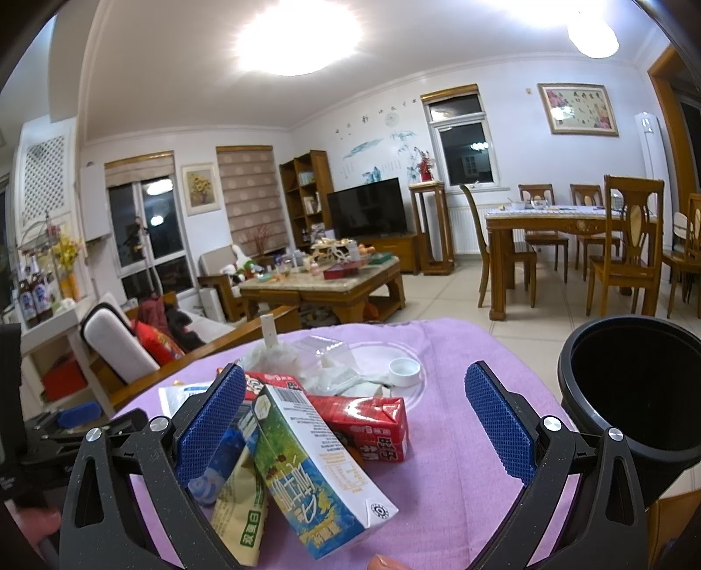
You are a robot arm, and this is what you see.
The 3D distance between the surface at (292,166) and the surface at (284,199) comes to 0.60 meters.
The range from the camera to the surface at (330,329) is 0.45 meters.
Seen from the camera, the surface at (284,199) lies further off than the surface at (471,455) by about 4.22 meters.
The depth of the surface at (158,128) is 2.52 meters.
